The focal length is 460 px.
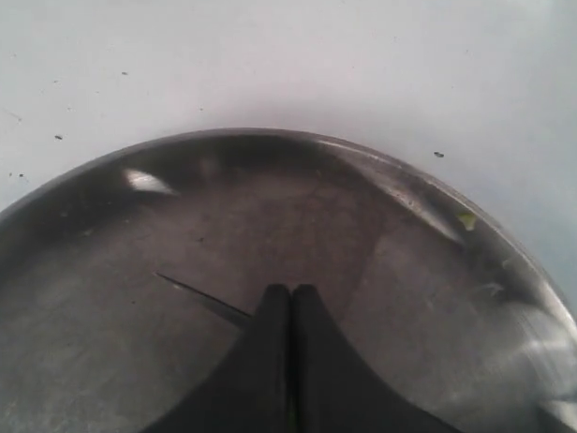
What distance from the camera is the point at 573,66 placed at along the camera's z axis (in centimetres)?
24.1

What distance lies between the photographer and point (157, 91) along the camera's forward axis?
208 mm

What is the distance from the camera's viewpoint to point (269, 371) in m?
0.078

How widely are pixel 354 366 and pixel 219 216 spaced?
9.9cm

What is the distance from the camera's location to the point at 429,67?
23.4cm

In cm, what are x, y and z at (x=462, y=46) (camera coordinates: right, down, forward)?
(9.1, -8.9, 24.1)

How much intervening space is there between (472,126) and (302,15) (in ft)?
0.336

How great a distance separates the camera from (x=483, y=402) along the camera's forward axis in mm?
160

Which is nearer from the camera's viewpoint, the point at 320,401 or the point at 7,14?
the point at 320,401

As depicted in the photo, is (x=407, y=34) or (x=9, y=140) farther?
(x=407, y=34)

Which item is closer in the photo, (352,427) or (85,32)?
(352,427)

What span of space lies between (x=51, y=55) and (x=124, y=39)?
32 millimetres

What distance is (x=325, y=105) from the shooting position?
217 millimetres

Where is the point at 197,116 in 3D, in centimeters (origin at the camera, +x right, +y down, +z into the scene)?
(-4.1, -4.5, 20.6)

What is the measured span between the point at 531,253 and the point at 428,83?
0.308ft

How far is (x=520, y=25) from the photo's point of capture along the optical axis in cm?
24.8

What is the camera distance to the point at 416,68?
0.233 meters

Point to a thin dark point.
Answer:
[201,295]
